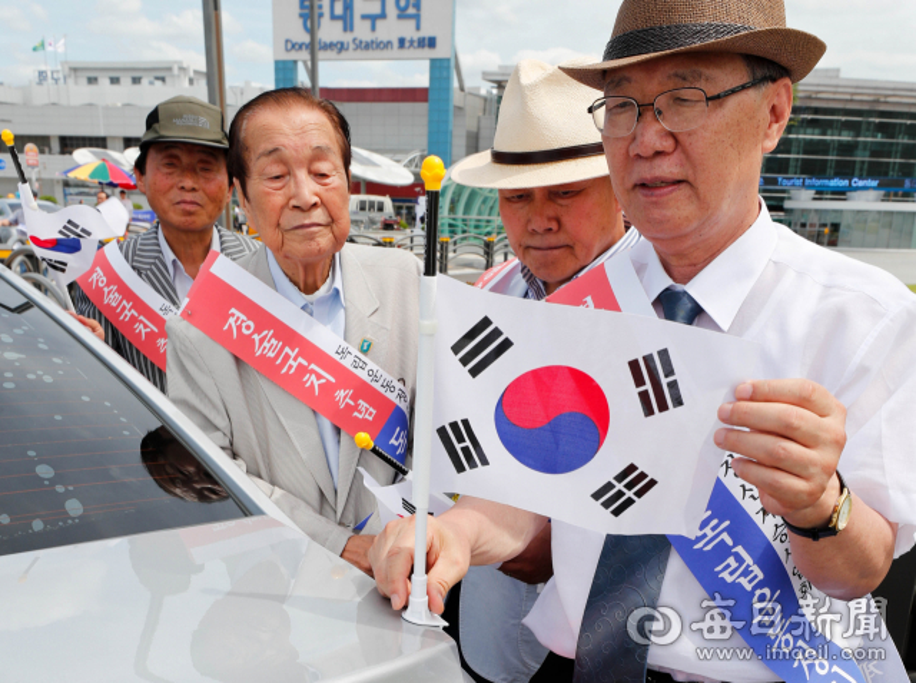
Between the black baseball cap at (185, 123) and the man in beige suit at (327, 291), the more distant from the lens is the black baseball cap.
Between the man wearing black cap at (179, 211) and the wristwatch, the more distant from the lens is the man wearing black cap.
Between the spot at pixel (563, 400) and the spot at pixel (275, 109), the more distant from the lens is the spot at pixel (275, 109).
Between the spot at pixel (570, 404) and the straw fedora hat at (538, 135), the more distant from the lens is the straw fedora hat at (538, 135).
